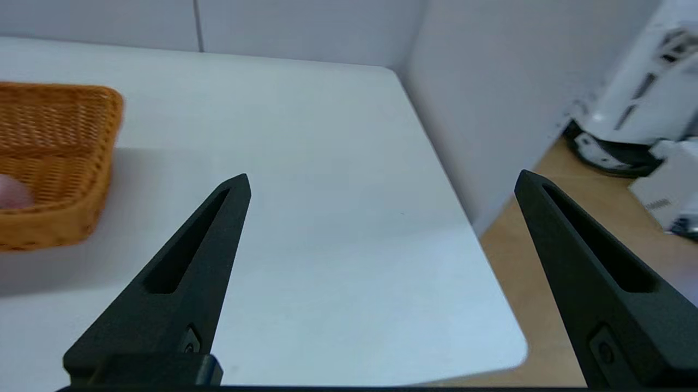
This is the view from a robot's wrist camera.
### Give me the range from the camera to the spot at 248,307.
Seen from the camera, the spot at 248,307 lies at a depth of 14.2 inches.

### depth from camera for the spot at 393,363
From the look of it, the spot at 393,363 is 13.9 inches from the camera.

### Straight-line distance, the spot at 257,190 to the spot at 248,307?
The Euclidean distance from the spot at 257,190 to the spot at 248,307 measures 6.5 inches.

### how far is it the spot at 376,146 to the spot at 146,103
The Euclidean distance from the spot at 376,146 to the spot at 146,103 measures 14.7 inches.

### Is the spot at 257,190 located more distant from the camera compared to the spot at 146,103? (yes/no)
no

### How far would I have to move to get from the spot at 451,89 to the spot at 393,363 in a straight line?
The spot at 451,89 and the spot at 393,363 are 18.4 inches apart.

### Range to the spot at 376,146?
From the viewpoint of this photo, the spot at 376,146 is 23.0 inches away.

